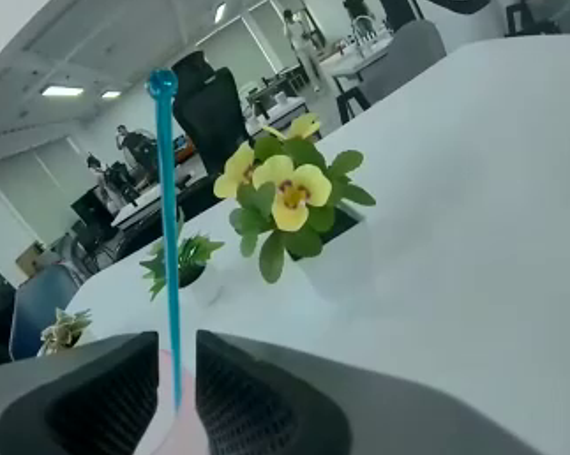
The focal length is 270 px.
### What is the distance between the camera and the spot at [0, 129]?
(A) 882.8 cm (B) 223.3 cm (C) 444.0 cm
B

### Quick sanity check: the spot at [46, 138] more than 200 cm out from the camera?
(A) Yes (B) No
A

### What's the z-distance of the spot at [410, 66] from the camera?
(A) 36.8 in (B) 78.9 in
A

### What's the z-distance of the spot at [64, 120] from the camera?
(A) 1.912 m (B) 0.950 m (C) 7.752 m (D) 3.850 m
D

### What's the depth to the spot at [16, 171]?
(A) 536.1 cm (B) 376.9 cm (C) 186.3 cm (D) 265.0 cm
D

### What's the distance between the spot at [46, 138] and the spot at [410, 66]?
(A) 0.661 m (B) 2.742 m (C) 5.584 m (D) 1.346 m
C

